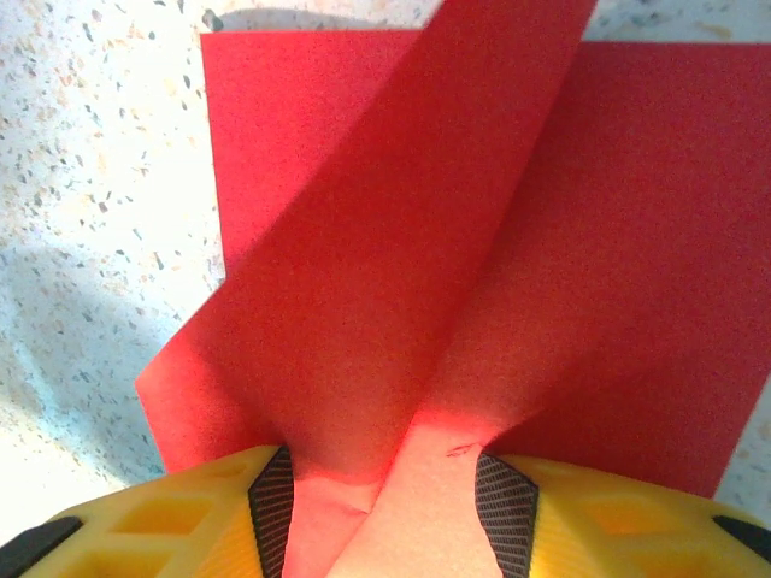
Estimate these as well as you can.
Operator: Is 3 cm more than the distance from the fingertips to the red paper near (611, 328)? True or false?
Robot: False
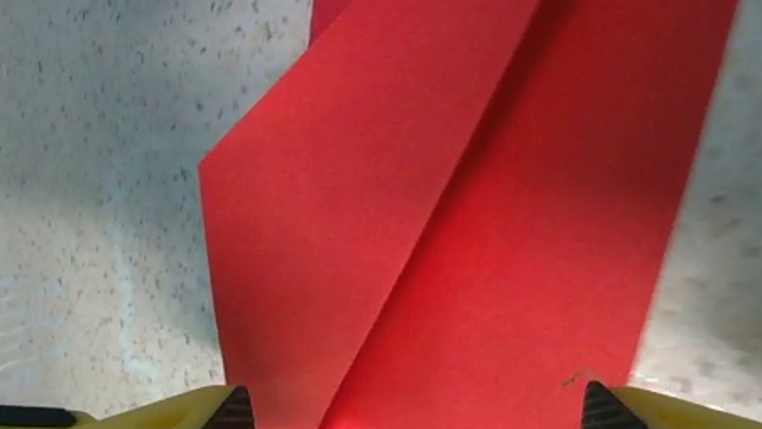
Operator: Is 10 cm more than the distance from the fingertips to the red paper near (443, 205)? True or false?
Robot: True
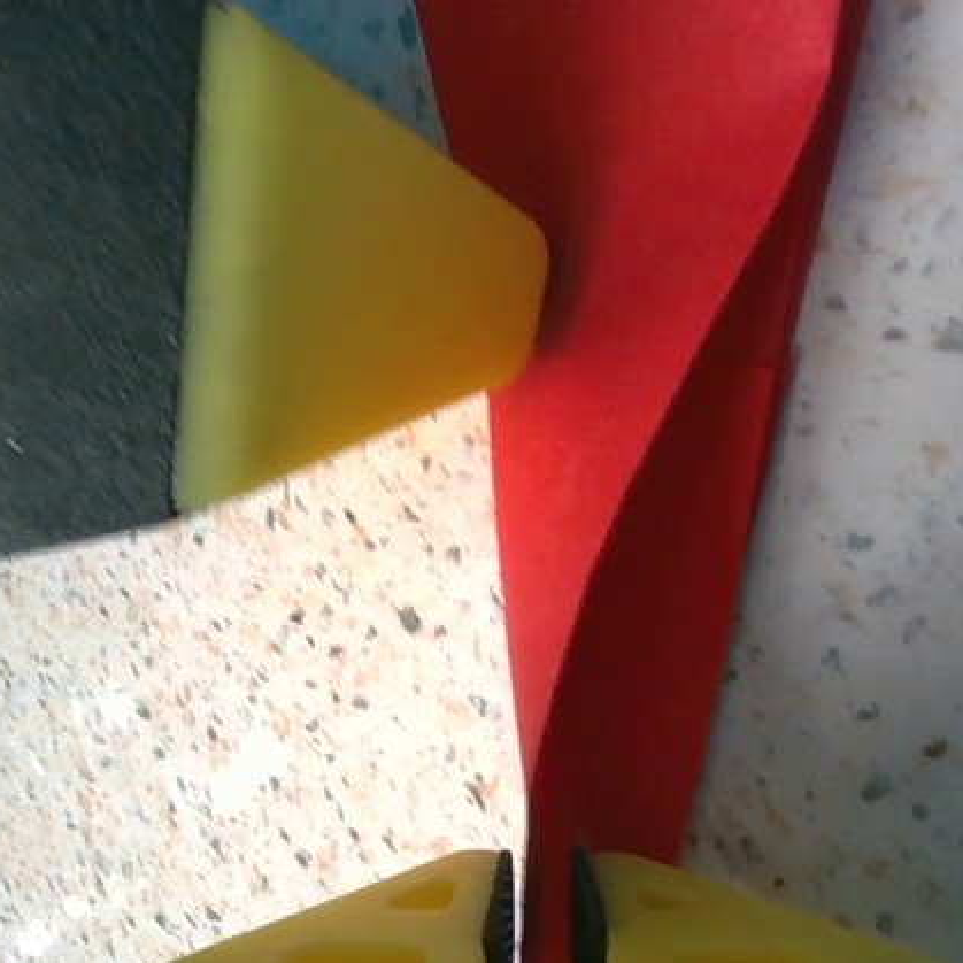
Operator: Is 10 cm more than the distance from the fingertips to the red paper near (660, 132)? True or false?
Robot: True
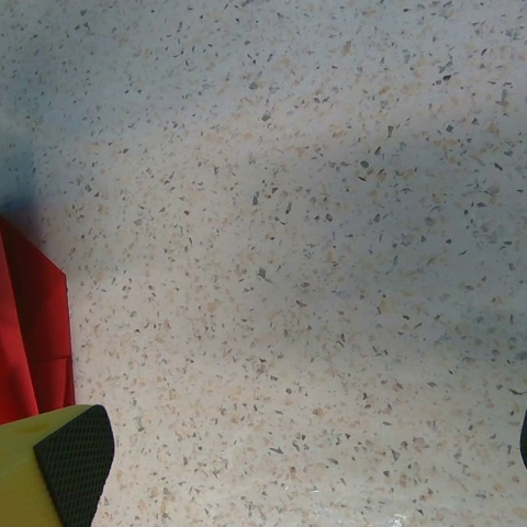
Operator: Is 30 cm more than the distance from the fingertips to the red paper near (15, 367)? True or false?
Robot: True
